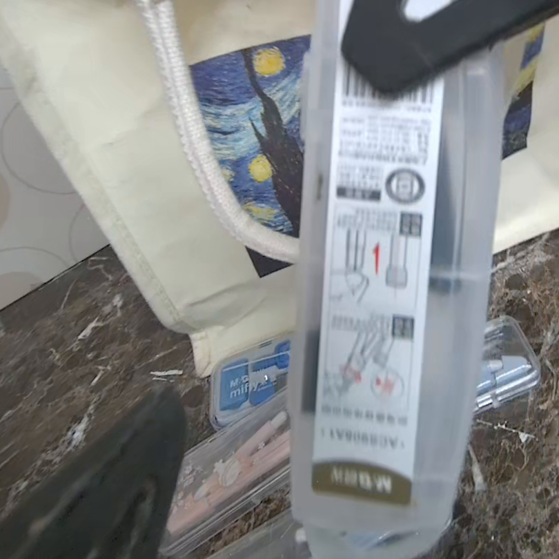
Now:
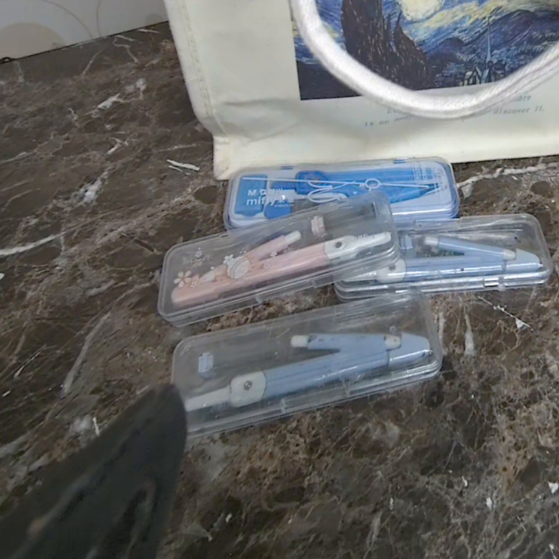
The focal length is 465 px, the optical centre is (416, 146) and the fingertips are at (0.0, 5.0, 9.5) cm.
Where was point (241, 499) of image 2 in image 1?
out of view
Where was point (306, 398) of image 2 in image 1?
out of view
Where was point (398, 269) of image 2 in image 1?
[389, 419]
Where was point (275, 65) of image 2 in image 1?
[226, 256]
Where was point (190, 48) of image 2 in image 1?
[142, 269]
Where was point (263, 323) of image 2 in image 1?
[265, 525]
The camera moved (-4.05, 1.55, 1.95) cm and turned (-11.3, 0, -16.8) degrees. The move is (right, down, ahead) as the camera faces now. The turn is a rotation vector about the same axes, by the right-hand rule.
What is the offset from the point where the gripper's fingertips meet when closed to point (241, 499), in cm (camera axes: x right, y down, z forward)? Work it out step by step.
Match in image 1: out of view, so can't triangulate
Depth: about 21.6 cm
Right of the camera: about -8.1 cm
Down from the camera: about 15.4 cm
From the fingertips = (right, down, depth) - fingertips = (-8.1, 15.4, 21.6) - (0.0, 5.0, 9.5) = (-8.1, 10.4, 12.1) cm
Would the fingertips close on that exact spot? no
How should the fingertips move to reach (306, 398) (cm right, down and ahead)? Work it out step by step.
Match in image 1: out of view, so can't triangulate
Depth: about 23.8 cm
Right of the camera: about -5.6 cm
Down from the camera: about 12.1 cm
From the fingertips = (right, down, depth) - fingertips = (-5.6, 12.1, 23.8) - (0.0, 5.0, 9.5) = (-5.6, 7.1, 14.3) cm
Would the fingertips close on that exact spot? no
